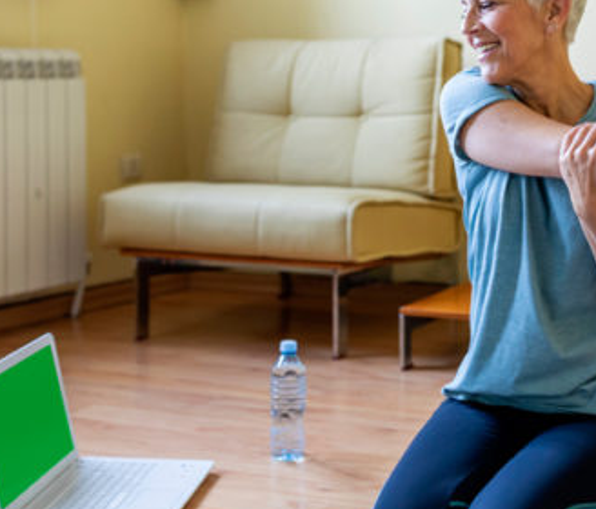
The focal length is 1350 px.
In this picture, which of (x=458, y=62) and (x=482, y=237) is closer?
(x=482, y=237)

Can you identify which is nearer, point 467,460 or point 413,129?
point 467,460

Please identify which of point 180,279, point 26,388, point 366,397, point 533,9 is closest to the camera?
point 533,9

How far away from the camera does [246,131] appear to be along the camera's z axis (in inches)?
175

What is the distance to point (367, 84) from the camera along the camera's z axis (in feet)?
13.9

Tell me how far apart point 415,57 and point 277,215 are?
2.68 ft

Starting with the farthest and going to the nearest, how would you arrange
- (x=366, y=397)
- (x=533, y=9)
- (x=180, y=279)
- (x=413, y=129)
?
(x=180, y=279), (x=413, y=129), (x=366, y=397), (x=533, y=9)

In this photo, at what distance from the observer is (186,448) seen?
2830mm

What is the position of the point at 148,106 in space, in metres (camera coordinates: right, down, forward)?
(-0.54, -0.53, 4.87)

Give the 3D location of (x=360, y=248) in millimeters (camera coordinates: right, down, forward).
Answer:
(169, -17, 3638)

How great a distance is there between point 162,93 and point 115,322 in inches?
40.6

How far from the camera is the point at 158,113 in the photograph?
493cm

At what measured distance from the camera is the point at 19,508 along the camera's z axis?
7.60 ft

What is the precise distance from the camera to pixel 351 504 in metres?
2.43

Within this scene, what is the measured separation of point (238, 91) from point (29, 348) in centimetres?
217

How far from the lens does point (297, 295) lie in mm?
4862

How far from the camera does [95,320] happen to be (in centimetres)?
433

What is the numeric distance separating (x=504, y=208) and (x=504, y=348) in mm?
209

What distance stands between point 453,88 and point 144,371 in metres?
1.69

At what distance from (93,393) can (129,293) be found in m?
1.48

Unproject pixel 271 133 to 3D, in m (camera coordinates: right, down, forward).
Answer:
(-0.09, -0.39, 4.41)

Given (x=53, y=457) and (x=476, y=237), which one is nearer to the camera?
(x=476, y=237)

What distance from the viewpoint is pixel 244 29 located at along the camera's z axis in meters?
4.92
